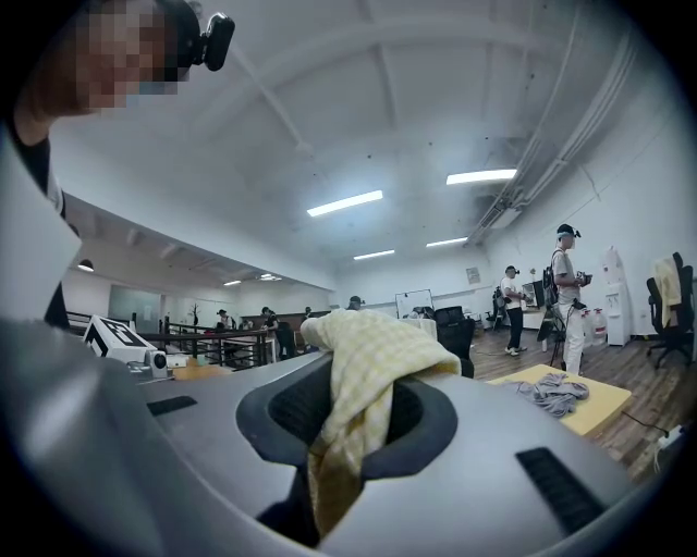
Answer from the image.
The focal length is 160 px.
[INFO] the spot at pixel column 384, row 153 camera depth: 257.5 cm
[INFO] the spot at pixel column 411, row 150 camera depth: 249.1 cm
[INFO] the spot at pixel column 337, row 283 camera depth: 653.6 cm
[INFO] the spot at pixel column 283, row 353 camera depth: 323.8 cm
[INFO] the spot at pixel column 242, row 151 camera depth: 213.6 cm
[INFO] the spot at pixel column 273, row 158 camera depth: 241.8 cm
